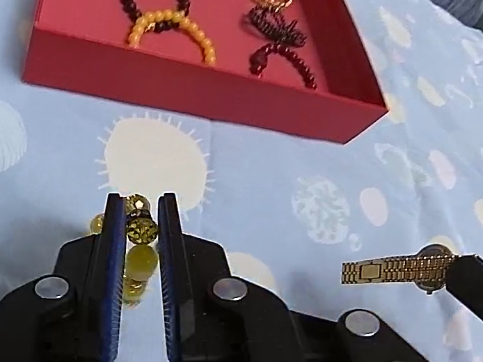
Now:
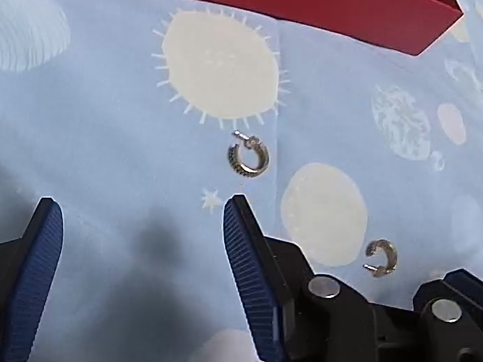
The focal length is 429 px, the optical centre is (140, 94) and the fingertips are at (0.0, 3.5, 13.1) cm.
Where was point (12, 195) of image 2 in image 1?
out of view
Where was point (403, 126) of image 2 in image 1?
[321, 214]
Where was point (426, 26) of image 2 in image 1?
[355, 120]
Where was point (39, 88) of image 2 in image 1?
[0, 191]
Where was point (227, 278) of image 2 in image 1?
[152, 333]
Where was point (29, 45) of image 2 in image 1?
out of view
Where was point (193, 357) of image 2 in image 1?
out of view
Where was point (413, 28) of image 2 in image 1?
[342, 123]
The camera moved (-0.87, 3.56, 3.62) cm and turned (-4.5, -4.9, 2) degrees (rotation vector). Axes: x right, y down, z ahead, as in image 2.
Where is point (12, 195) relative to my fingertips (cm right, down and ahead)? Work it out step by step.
Same point in image 1: out of view, so can't triangulate
Depth by eye ≈ 14.5 cm
Right of the camera ≈ -4.5 cm
Down from the camera ≈ 3.6 cm
From the fingertips = (right, down, depth) - fingertips = (-4.5, 3.6, 14.5) - (0.0, 3.5, 13.1) = (-4.5, 0.1, 1.4) cm
Is that point where the fingertips would close? maybe
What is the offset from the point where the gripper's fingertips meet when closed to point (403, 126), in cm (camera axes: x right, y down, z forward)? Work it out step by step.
Same point in image 1: (321, 214)
Lens distortion: too large to triangulate
Depth by eye ≈ 21.6 cm
Right of the camera ≈ 15.3 cm
Down from the camera ≈ 1.9 cm
From the fingertips = (right, down, depth) - fingertips = (15.3, 1.9, 21.6) - (0.0, 3.5, 13.1) = (15.3, -1.6, 8.5) cm
Is that point where the fingertips would close? no
